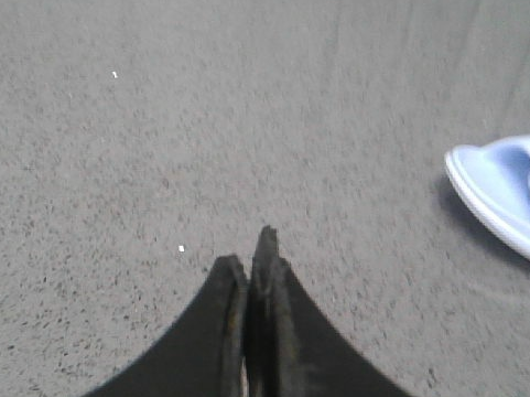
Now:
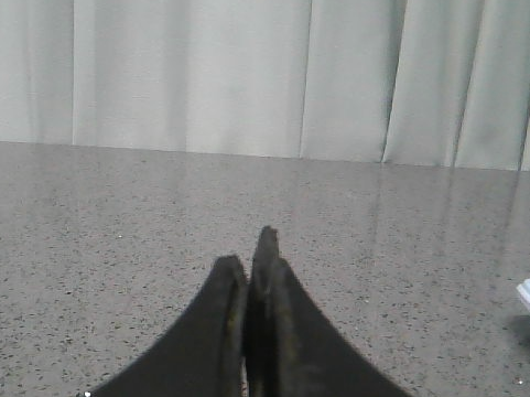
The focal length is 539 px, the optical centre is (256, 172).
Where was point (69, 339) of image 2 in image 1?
[33, 223]
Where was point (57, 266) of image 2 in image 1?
[10, 137]
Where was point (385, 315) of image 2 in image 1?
[325, 181]
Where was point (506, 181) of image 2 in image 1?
[467, 3]
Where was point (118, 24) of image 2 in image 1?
out of view
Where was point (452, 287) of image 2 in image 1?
[391, 145]
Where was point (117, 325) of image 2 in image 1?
[77, 206]
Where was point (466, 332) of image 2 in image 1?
[396, 196]
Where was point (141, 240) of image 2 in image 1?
[92, 101]
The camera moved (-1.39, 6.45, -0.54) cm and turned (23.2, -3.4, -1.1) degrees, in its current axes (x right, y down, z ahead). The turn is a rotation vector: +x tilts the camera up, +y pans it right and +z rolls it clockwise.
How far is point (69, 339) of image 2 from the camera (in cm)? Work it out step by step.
Same point in image 1: (33, 223)
Lens distortion: small
Without the rotation = (33, 223) rotated by (-23.2, 3.4, 1.1) degrees = (41, 457)
Shift in y = 457 − 339 = 118 px
Pixels from centre = 457 − 172 = 285 px
Depth = (focal length × move down − pixels from centre × move ahead) / shift = (539 × 6.45 − 285 × (-0.54)) / 118 = (3476.55 − (-153.9)) / 118 = 3630.45 / 118 = 30.8 cm
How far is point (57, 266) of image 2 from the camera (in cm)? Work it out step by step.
Same point in image 1: (10, 137)
Lens distortion: small
Without the rotation = (10, 137) rotated by (-23.2, 3.4, 1.1) degrees = (34, 356)
Shift in y = 356 − 266 = 90 px
Pixels from centre = 356 − 172 = 184 px
Depth = (focal length × move down − pixels from centre × move ahead) / shift = (539 × 6.45 − 184 × (-0.54)) / 90 = (3476.55 − (-99.36)) / 90 = 3575.91 / 90 = 39.7 cm
